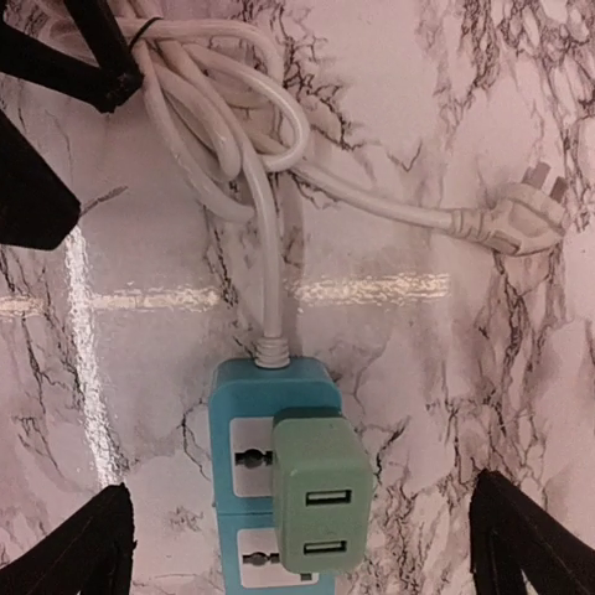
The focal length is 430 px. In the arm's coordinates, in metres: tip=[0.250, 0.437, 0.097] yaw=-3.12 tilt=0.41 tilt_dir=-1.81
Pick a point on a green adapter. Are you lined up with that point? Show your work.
Green adapter: pixel (322, 477)
Going straight down, the gripper lands at: (291, 487)
Offset right in the picture ≈ 0.009 m
Offset up in the picture ≈ 0.003 m
Picture right, in the arm's axes = (cos(yaw), sin(yaw)) = (cos(-3.12), sin(-3.12)) = (-1.000, -0.022)
Picture up, in the arm's axes = (-sin(yaw), cos(yaw)) = (0.022, -1.000)
Move = offset right · picture right + offset up · picture up = 0.009 · (-1.000, -0.022) + 0.003 · (0.022, -1.000) = (-0.009, -0.003) m
New position = tip + move = (0.250, 0.437) + (-0.009, -0.003) = (0.241, 0.434) m
Length of the move = √((-0.009)² + (-0.003)²) = 0.009 m
Lined up (within 0.02 m)? 0.009 < 0.02, so yes
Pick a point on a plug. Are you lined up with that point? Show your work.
Plug: pixel (527, 222)
Going straight down, the gripper lands at: (291, 487)
Offset right in the picture ≈ 0.106 m
Offset up in the picture ≈ 0.077 m
Picture right, in the arm's axes = (cos(yaw), sin(yaw)) = (cos(-3.12), sin(-3.12)) = (-1.000, -0.022)
Picture up, in the arm's axes = (-sin(yaw), cos(yaw)) = (0.022, -1.000)
Move = offset right · picture right + offset up · picture up = 0.106 · (-1.000, -0.022) + 0.077 · (0.022, -1.000) = (-0.104, -0.079) m
New position = tip + move = (0.250, 0.437) + (-0.104, -0.079) = (0.146, 0.358) m
Length of the move = √((-0.104)² + (-0.079)²) = 0.131 m
Lined up (within 0.02 m)? 0.131 ≥ 0.02, so no
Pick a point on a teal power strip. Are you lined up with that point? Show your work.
Teal power strip: pixel (251, 393)
Going straight down, the gripper lands at: (291, 487)
Offset right in the picture ≈ -0.009 m
Offset up in the picture ≈ 0.014 m
Picture right, in the arm's axes = (cos(yaw), sin(yaw)) = (cos(-3.12), sin(-3.12)) = (-1.000, -0.022)
Picture up, in the arm's axes = (-sin(yaw), cos(yaw)) = (0.022, -1.000)
Move = offset right · picture right + offset up · picture up = -0.009 · (-1.000, -0.022) + 0.014 · (0.022, -1.000) = (0.009, -0.014) m
New position = tip + move = (0.250, 0.437) + (0.009, -0.014) = (0.259, 0.423) m
Length of the move = √(0.009² + (-0.014)²) = 0.017 m
Lined up (within 0.02 m)? 0.017 < 0.02, so yes
